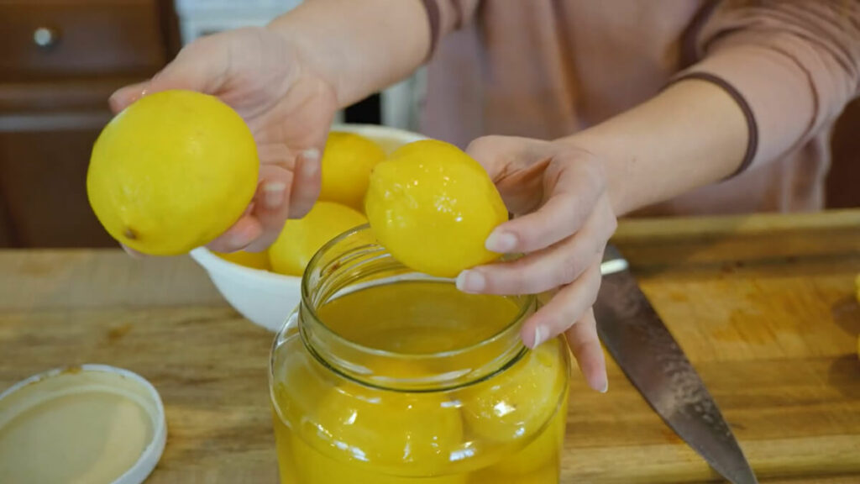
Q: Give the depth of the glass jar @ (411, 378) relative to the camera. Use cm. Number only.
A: 49.6
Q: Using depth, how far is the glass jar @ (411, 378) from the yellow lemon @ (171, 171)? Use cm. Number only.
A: 14.2
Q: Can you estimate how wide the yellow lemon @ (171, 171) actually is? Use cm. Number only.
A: 7.1
